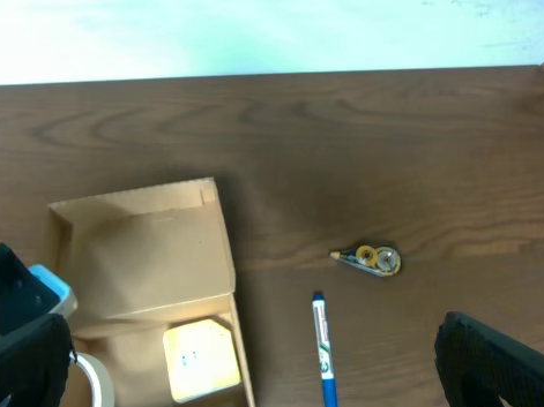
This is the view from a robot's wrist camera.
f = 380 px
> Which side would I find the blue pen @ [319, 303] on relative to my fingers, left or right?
right
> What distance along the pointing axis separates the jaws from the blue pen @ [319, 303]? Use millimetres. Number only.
312
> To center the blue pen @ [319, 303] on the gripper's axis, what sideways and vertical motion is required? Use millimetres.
85 right, 241 down
